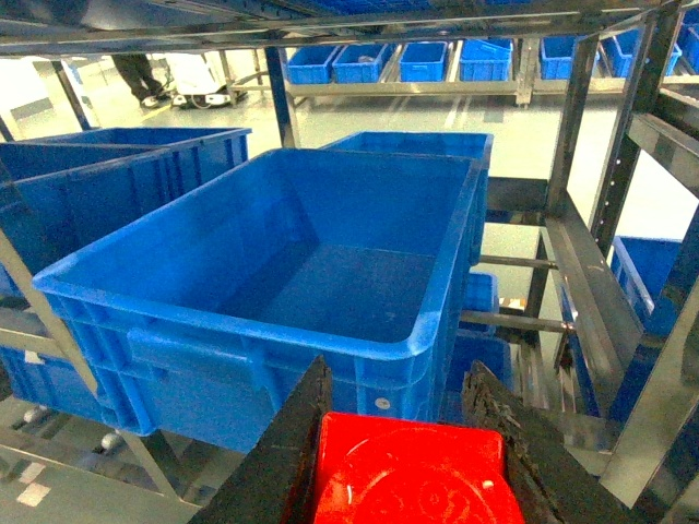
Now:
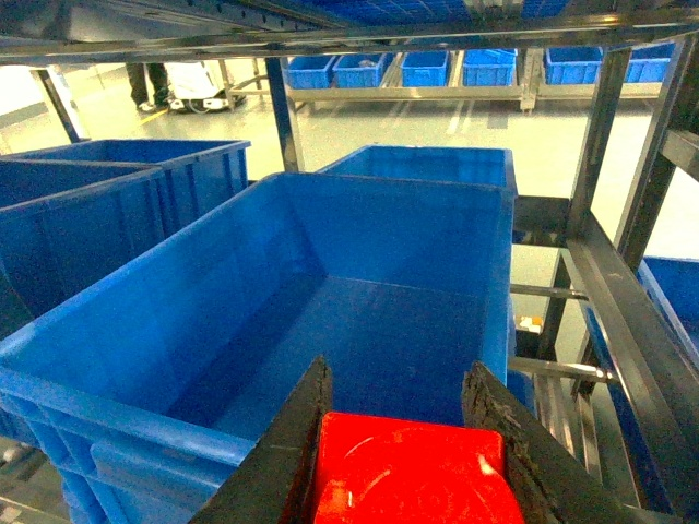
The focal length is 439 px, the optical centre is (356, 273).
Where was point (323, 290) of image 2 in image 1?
[316, 254]
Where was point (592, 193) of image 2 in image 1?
[568, 175]
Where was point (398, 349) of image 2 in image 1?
[379, 300]
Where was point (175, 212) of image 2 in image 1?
[181, 187]
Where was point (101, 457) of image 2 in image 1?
[135, 341]
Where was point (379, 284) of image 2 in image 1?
[365, 249]
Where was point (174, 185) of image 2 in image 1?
[181, 164]
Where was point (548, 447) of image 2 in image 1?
on the gripper
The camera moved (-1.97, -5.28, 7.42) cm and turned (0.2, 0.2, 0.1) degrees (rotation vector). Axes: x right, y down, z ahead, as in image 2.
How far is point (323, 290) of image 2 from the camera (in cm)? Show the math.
Same point in image 1: (316, 254)
Lens distortion: small
With the camera's turn undone = (316, 254) rotated by (-0.2, -0.2, -0.1) degrees = (314, 256)
Shift in y = 256 - 290 = -34 px
Pixels from centre = 256 - 273 = -17 px
Depth = (focal length * move down - pixels from centre * move ahead) / shift = (439 * (-5.28) - (-17) * 7.42) / (-34) = (-2317.92 - (-126.14)) / (-34) = -2191.78 / (-34) = 64.5 cm
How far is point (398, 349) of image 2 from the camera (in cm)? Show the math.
Same point in image 1: (379, 300)
Lens distortion: small
With the camera's turn undone = (379, 300) rotated by (-0.2, -0.2, -0.1) degrees = (378, 301)
Shift in y = 301 - 349 = -48 px
Pixels from centre = 301 - 273 = 28 px
Depth = (focal length * move down - pixels from centre * move ahead) / shift = (439 * (-5.28) - 28 * 7.42) / (-48) = (-2317.92 - 207.76) / (-48) = -2525.68 / (-48) = 52.6 cm
